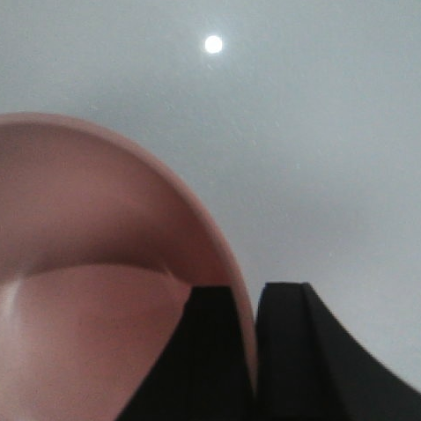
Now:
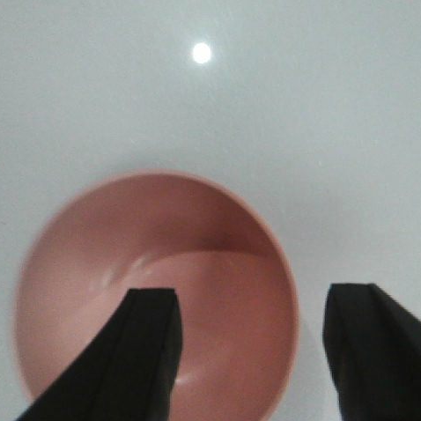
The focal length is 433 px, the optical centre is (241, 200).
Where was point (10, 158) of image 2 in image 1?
hidden
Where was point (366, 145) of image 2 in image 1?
[406, 167]
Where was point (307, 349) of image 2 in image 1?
hidden
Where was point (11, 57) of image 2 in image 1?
[23, 20]
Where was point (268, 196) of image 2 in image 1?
[291, 210]
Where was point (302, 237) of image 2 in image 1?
[324, 260]
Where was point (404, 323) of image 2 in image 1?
on the gripper
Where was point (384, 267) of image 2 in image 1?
[410, 303]
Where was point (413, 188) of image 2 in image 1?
out of view
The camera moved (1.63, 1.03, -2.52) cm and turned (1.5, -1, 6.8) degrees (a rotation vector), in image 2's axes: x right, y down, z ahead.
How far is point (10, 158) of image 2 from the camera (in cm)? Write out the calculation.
Match in image 1: hidden, so can't triangulate
Depth by eye ≈ 28.0 cm
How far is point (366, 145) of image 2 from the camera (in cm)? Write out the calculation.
Match in image 1: (406, 167)
Lens distortion: small
With the camera's turn undone = (406, 167) rotated by (-1.5, 1, -6.8) degrees = (410, 158)
Parallax in x = 410 − 366 = 44 px
Pixels from centre = 410 − 241 = 169 px
Depth = (focal length × move right − pixels from centre × move ahead) ÷ parallax = (433 × 1.63 − 169 × (-2.52)) ÷ 44 = (705.79 − (-425.88)) ÷ 44 = 1131.67 ÷ 44 = 25.7 cm
